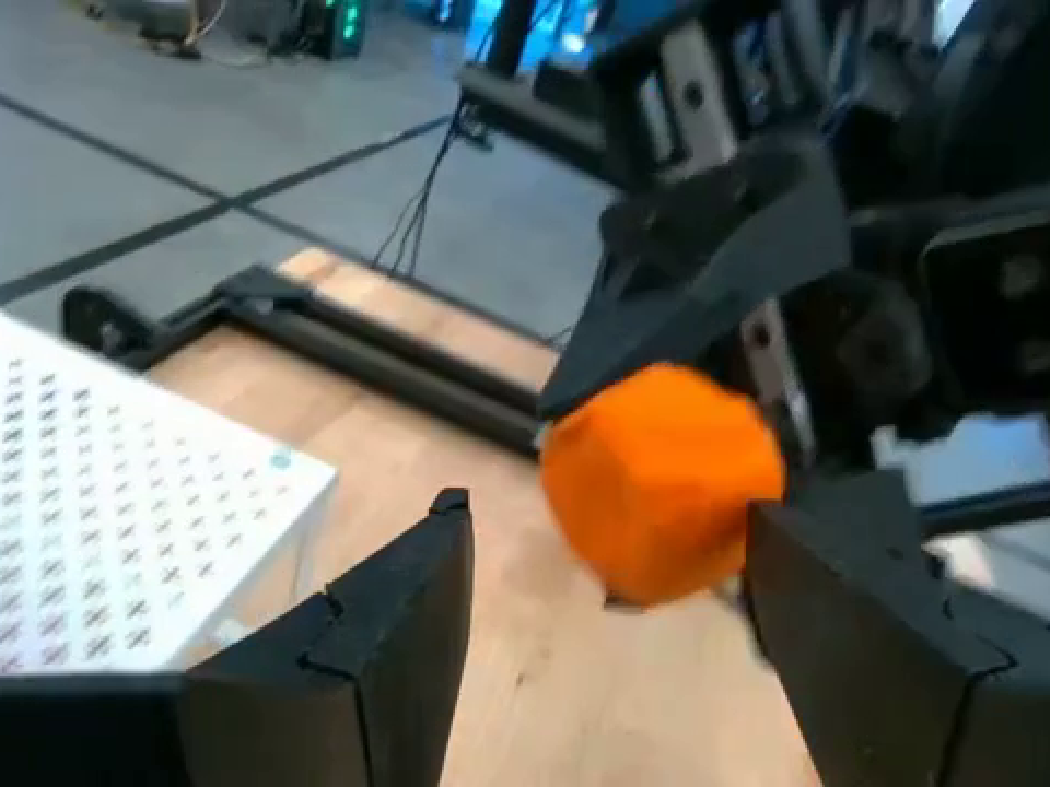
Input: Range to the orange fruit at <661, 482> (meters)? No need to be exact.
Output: 0.11
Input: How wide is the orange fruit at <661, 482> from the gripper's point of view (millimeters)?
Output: 38
